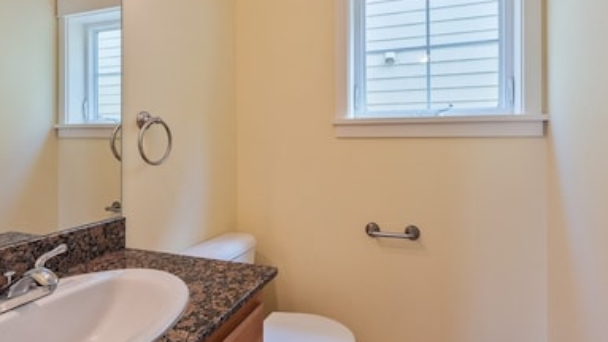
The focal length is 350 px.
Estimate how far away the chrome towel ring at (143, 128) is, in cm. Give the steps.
Opposite edges: (148, 112), (149, 165)
True size ≈ 18.7 cm
Size in pixels = √((149 - 148)² + (165 - 112)²) = 53 px
Distance from the camera = focal length · true size / size in pixels = 350 · 18.7 / 53 = 123.5 cm
